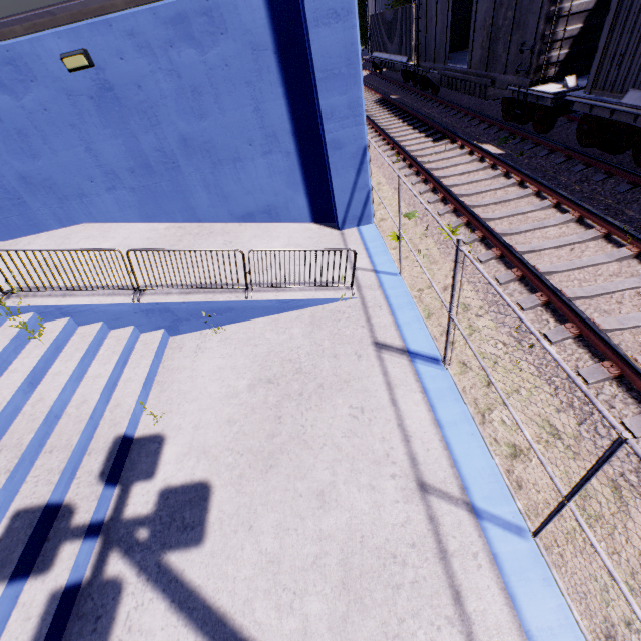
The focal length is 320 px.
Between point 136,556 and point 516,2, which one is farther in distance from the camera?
point 516,2

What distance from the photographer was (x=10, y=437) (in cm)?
453

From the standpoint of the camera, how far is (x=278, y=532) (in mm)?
3693

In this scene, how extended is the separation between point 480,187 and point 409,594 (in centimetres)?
947

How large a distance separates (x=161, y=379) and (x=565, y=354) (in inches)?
260

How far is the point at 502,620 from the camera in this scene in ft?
9.39

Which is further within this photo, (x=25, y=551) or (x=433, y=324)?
(x=433, y=324)

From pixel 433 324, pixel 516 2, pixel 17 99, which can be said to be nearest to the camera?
pixel 433 324

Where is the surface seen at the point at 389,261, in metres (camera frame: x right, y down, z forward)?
(1.56, -1.33, 7.28)

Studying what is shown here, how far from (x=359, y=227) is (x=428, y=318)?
3937 mm

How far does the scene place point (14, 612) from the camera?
3.38 meters

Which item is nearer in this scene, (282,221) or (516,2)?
(282,221)

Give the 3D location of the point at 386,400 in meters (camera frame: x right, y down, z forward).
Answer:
(0.96, 1.17, 4.70)

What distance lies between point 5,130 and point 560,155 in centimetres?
1430

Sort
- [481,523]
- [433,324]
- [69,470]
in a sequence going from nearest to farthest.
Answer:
[481,523]
[69,470]
[433,324]

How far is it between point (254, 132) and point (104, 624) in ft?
28.4

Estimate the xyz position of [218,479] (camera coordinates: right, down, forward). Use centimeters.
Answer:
(-136, 212, 428)

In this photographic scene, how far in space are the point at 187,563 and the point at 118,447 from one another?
198 cm

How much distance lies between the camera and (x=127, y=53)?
6.36 m

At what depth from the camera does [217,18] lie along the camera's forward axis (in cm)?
616

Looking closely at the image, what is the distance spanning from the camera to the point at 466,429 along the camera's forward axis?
418cm

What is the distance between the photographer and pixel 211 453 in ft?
15.0

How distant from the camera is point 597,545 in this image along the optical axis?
2.31 metres
